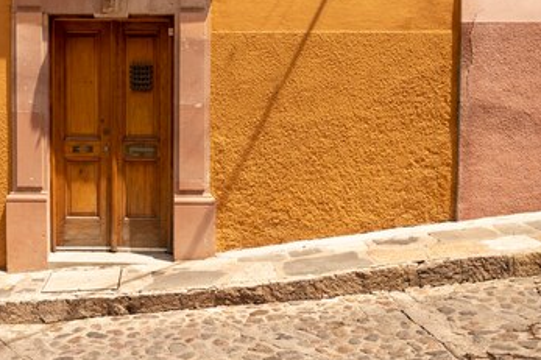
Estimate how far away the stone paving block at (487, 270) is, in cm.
534.4
